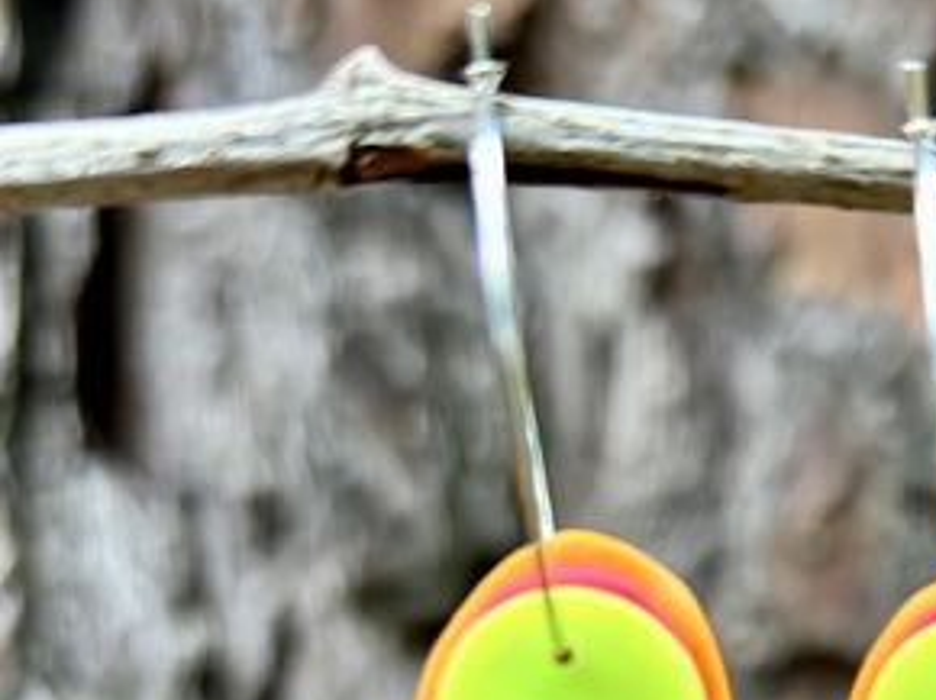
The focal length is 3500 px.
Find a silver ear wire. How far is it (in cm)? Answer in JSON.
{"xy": [508, 308], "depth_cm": 19.3}
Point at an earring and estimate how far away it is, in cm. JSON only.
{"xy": [566, 685], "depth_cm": 20.3}
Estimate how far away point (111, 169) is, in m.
0.184
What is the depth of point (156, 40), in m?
0.271
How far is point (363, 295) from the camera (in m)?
0.274
